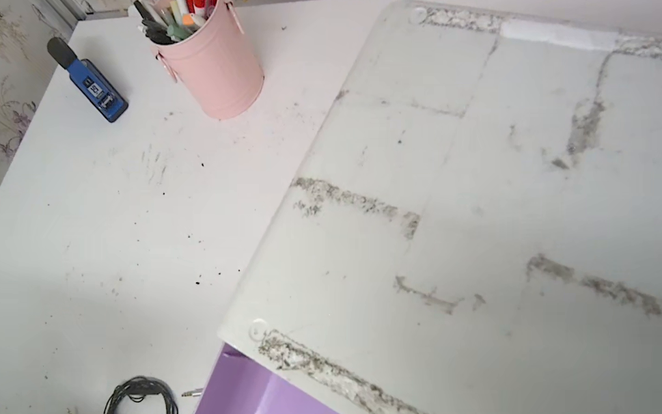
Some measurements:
(1) What depth would a depth sensor at the camera report for the spot at pixel (261, 114) in m? Number only.
Solution: 0.582
(2) From the camera, how far is the spot at pixel (110, 98) in m? Number only.
Solution: 0.646
(3) What's the additional depth of the spot at pixel (0, 158) compared with the spot at pixel (374, 300) in m? Number only.
Solution: 0.541
(4) Depth reading at the spot at pixel (458, 148) in m? Number only.
Solution: 0.210
